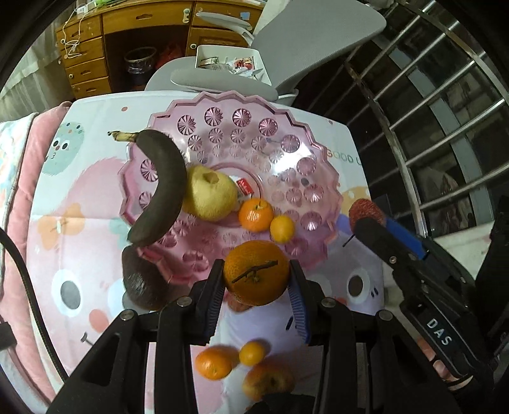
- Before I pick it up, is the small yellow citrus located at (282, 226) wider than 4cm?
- No
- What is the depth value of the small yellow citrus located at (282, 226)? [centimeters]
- 23.0cm
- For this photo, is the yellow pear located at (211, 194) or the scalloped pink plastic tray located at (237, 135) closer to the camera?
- The yellow pear
